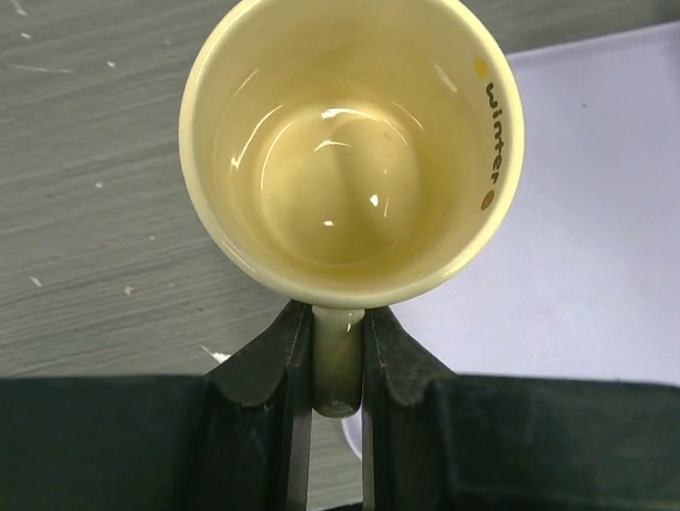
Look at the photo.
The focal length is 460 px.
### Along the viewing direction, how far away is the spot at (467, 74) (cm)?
10.7 centimeters

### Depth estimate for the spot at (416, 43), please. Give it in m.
0.112 meters

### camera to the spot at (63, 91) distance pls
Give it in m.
0.271 meters

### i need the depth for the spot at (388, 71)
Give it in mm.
124 millimeters

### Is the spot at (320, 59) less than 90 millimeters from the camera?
no

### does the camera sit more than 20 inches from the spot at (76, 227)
no

